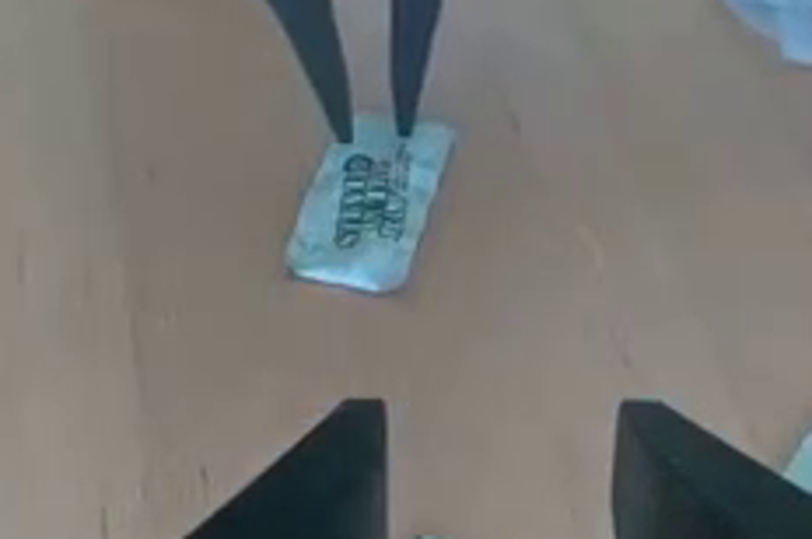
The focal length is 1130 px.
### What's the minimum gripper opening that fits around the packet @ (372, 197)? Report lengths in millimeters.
34

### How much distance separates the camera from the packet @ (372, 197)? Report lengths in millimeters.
311

